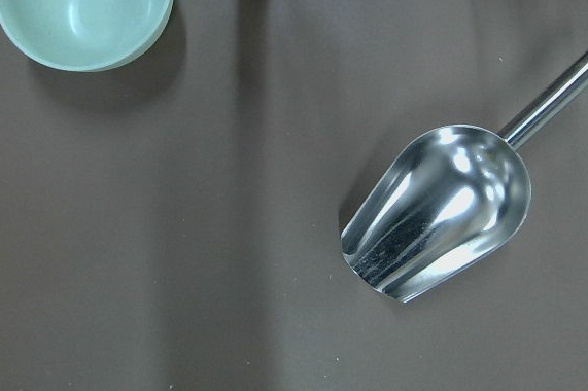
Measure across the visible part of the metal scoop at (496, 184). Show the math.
Actual size ≈ 8.5 cm
Edges: (459, 125), (521, 225)
Apparent size = sqrt((521 - 459)^2 + (225 - 125)^2) = 118 px
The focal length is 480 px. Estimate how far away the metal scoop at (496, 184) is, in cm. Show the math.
Distance from the camera = focal length * actual size / apparent size = 480 * 8.5 / 118 = 34.6 cm
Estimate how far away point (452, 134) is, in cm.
34.9
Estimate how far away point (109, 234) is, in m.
0.39
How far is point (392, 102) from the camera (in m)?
0.39
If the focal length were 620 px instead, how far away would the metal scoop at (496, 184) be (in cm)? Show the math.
Distance from the camera = focal length * actual size / apparent size = 620 * 8.5 / 118 = 44.7 cm
